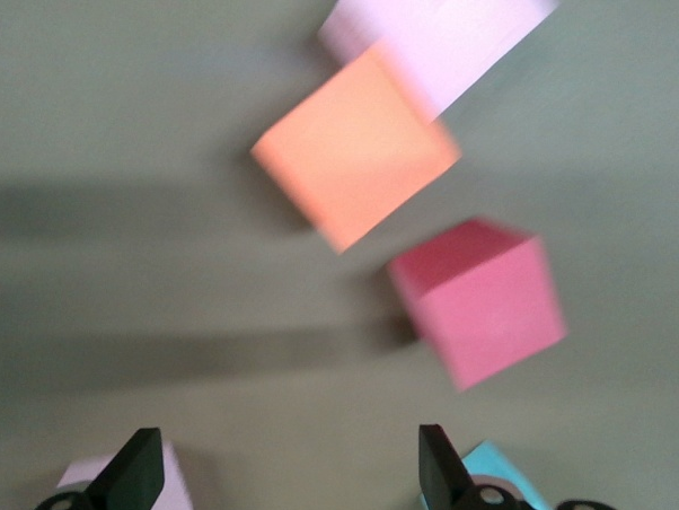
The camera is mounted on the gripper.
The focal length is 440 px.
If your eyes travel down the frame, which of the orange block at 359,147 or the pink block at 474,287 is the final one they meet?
The pink block
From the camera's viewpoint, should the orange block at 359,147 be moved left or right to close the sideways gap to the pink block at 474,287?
Right
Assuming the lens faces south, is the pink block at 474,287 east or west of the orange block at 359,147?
West
